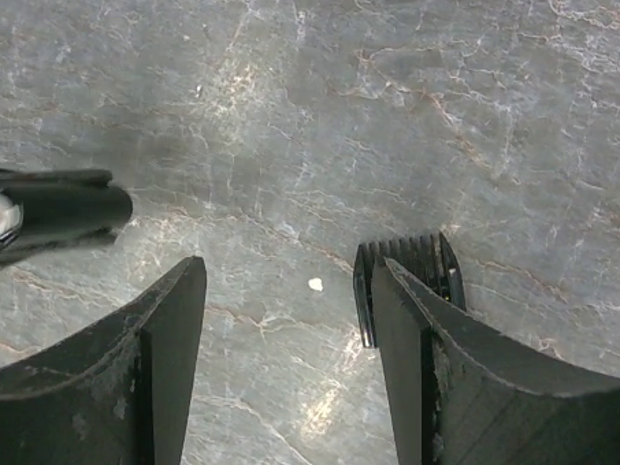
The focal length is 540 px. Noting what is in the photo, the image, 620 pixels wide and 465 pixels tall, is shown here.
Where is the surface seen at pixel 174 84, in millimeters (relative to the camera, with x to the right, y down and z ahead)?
(-67, -74, 259)

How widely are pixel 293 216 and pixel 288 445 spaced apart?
119mm

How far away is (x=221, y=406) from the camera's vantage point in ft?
0.933

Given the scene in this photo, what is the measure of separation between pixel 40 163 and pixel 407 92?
0.633ft

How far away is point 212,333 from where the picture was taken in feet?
0.913

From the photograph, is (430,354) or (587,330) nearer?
(430,354)

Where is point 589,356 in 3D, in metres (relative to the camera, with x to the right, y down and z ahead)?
(0.128, 0.056, 0.251)

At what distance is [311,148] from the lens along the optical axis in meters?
0.254

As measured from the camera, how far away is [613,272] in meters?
0.243

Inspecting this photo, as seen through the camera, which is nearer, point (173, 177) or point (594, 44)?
point (594, 44)

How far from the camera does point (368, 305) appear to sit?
253 mm

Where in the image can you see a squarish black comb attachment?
(408, 255)

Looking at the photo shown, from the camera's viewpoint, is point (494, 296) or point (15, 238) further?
point (494, 296)

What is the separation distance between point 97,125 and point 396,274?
0.200m

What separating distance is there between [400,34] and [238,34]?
0.076 m

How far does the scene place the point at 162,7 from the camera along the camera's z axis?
25.3cm

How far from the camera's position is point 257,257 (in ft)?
0.878

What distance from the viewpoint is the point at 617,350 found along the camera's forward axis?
249 millimetres
